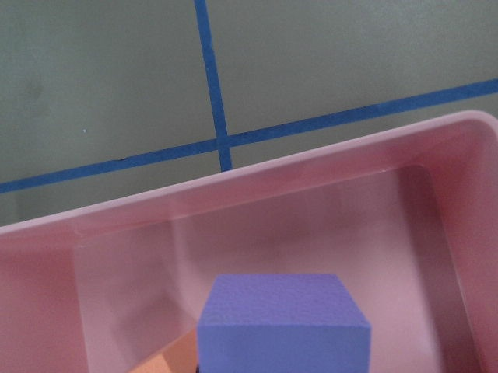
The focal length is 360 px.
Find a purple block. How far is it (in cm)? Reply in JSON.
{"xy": [265, 322], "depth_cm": 10.5}
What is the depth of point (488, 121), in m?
0.156
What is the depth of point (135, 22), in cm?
32.3
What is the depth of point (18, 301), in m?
0.262
